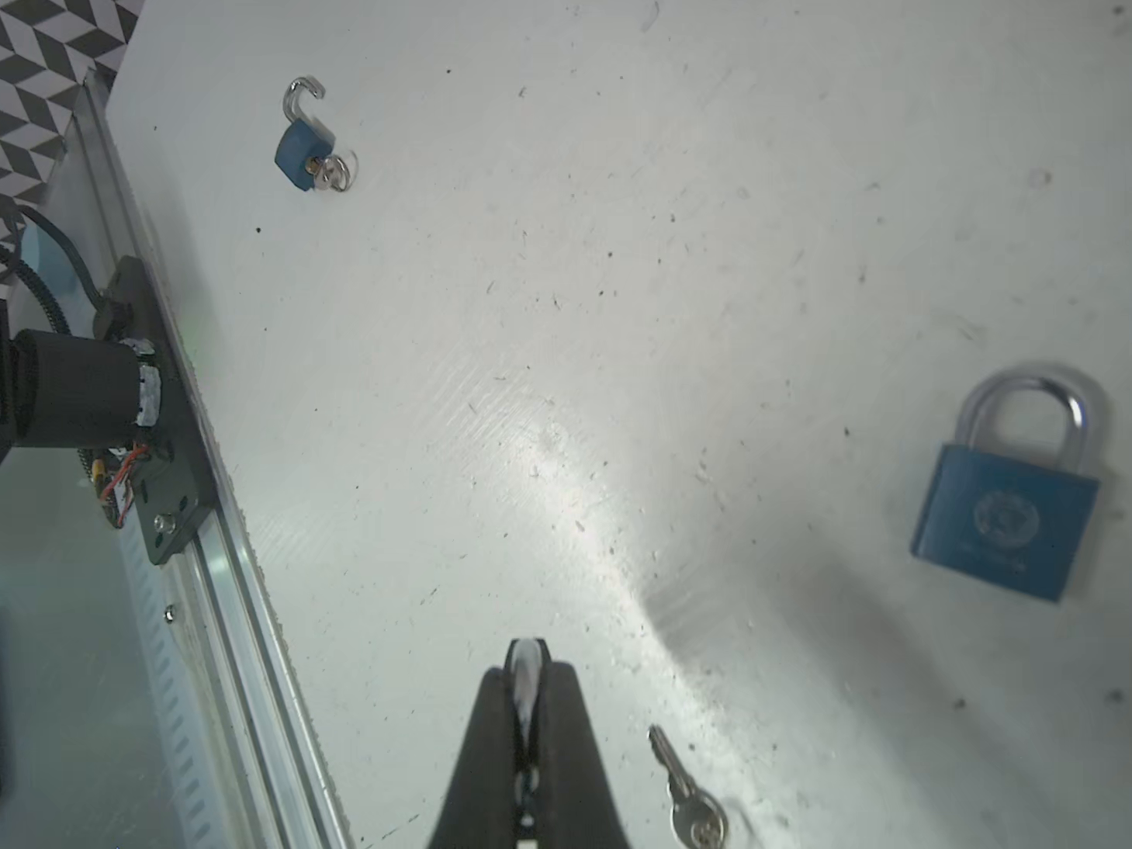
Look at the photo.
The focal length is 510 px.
If the blue padlock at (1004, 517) were exchanged with the key at (699, 818), would the blue padlock have to travel rightward in the camera's view? -> no
If the blue padlock shifted slightly right in the frame, would the horizontal distance between the blue padlock and the key at (699, 818) shrink? -> no
After mirroring the image left-to-right, which would appear higher, the key at (699, 818) or the blue padlock? -> the blue padlock
